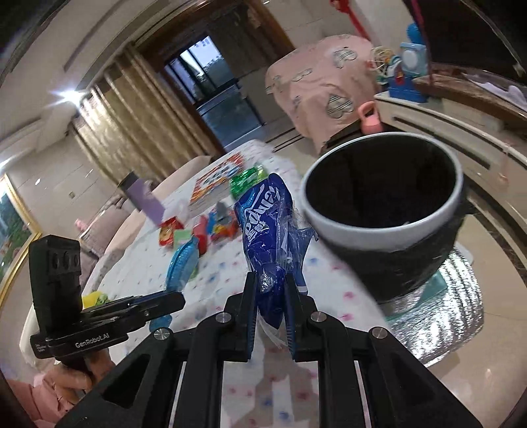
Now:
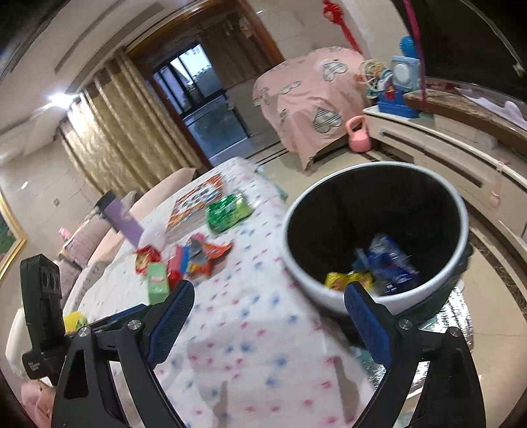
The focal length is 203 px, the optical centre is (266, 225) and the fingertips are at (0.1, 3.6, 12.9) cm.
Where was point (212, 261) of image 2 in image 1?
[236, 223]
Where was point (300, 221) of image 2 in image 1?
[317, 180]
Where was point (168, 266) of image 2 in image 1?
[194, 232]
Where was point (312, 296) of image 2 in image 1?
[329, 238]
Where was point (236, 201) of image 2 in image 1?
[258, 172]
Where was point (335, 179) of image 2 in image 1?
[349, 147]
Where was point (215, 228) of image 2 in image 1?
[238, 196]
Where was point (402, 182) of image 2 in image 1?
[409, 150]
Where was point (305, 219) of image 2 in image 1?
[321, 180]
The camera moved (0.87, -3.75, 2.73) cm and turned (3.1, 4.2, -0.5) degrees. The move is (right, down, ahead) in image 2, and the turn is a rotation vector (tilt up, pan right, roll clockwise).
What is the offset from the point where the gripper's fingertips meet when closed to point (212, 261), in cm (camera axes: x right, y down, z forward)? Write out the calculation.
In image 1: (236, 223)
Lens distortion: small
With the camera's turn undone = (236, 223) rotated by (-3.1, -4.2, 0.5) degrees = (221, 234)
Parallax in y = 234 - 261 = -27 px
Pixels from centre = 234 - 225 = 9 px
Depth = (focal length · move down - pixels from centre · move ahead) / parallax = (203 · (-3.75) - 9 · 2.73) / (-27) = (-761.25 - 24.57) / (-27) = -785.82 / (-27) = 29.1 cm
Right of the camera ≈ -8.1 cm
Down from the camera ≈ 5.3 cm
Offset = (right, down, depth) - fingertips = (-8.1, 5.3, 29.1) - (0.1, 3.6, 12.9) = (-8.2, 1.7, 16.2) cm
Between the fingers? no
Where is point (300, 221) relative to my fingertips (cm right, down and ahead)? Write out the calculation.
In image 1: (317, 180)
Lens distortion: small
With the camera's turn undone = (317, 180) rotated by (-3.1, -4.2, 0.5) degrees = (301, 192)
Parallax in y = 192 - 221 = -29 px
Pixels from centre = 192 - 225 = -33 px
Depth = (focal length · move down - pixels from centre · move ahead) / parallax = (203 · (-3.75) - (-33) · 2.73) / (-29) = (-761.25 - (-90.09)) / (-29) = -671.16 / (-29) = 23.1 cm
Right of the camera = (x - centre x) · depth / focal length = (300 - 266) · 23.1 / 203 = 3.9 cm
Down from the camera = (y - centre y) · depth / focal length = (221 - 225) · 23.1 / 203 = -0.5 cm
Offset = (right, down, depth) - fingertips = (3.9, -0.5, 23.1) - (0.1, 3.6, 12.9) = (3.8, -4.1, 10.2) cm
Between the fingers? no
